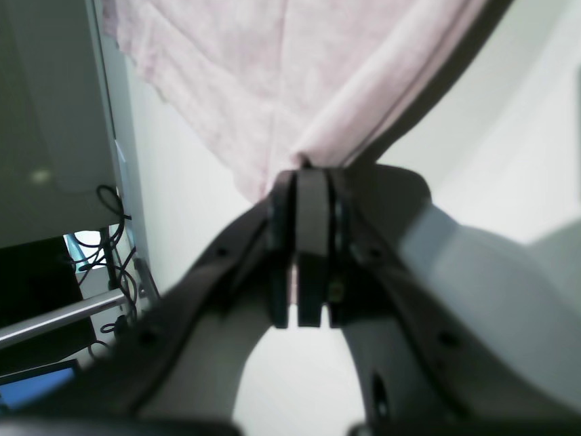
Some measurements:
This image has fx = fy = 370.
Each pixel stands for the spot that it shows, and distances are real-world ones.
spatial distance the spot at pixel (x=367, y=253) to the spot at pixel (x=508, y=83) ... 51 mm
the spot at pixel (x=367, y=253) range from camera ... 84 mm
line length the spot at pixel (x=572, y=177) to the spot at pixel (x=348, y=227) ... 51 mm
the spot at pixel (x=163, y=344) depth ... 62 mm
the spot at pixel (x=348, y=227) distance from viewpoint ... 93 mm
the spot at pixel (x=163, y=344) ↔ the spot at pixel (x=254, y=249) distance ... 34 mm
the spot at pixel (x=572, y=177) camera depth ... 78 mm
the spot at pixel (x=254, y=249) depth value ... 90 mm
